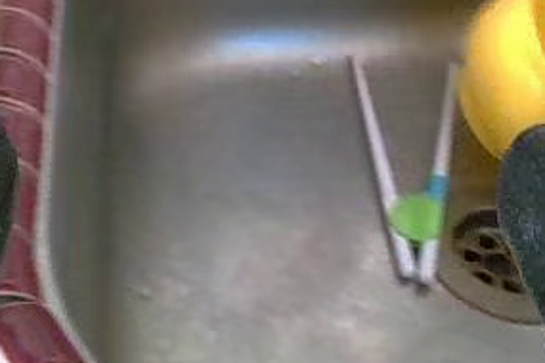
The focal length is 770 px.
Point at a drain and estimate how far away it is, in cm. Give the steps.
Location: (482, 277)
Edge pixels: (458, 223), (498, 318)
Apparent size = √((498 − 458)² + (318 − 223)²) = 103 px
Physical size ≈ 5.0 cm
Distance = focal length × physical size ÷ apparent size = 770 × 5.0 ÷ 103 = 37.4 cm
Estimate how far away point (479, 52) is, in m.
0.383
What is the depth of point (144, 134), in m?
0.393
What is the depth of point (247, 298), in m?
0.340
